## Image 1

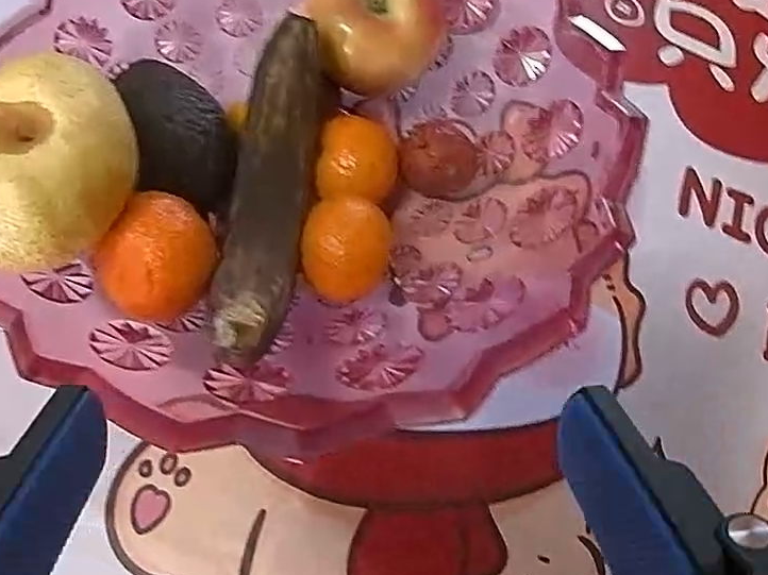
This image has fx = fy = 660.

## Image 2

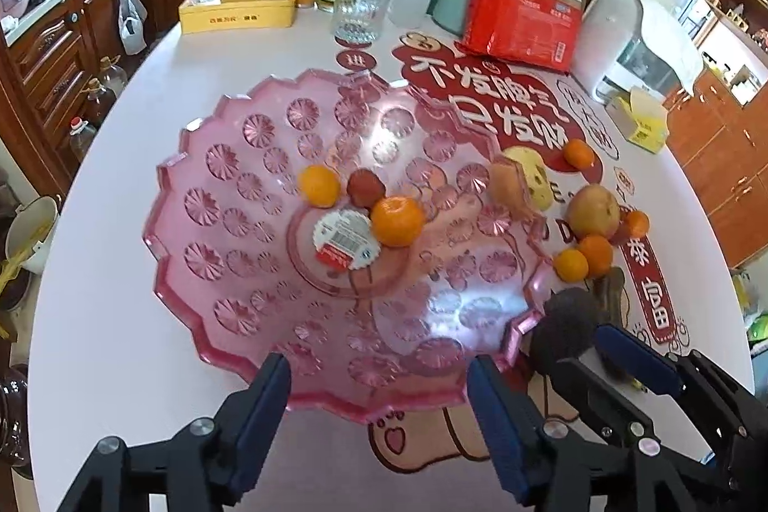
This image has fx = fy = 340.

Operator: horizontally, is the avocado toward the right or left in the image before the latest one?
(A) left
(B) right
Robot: (A)
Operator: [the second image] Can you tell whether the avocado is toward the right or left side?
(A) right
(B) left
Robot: (A)
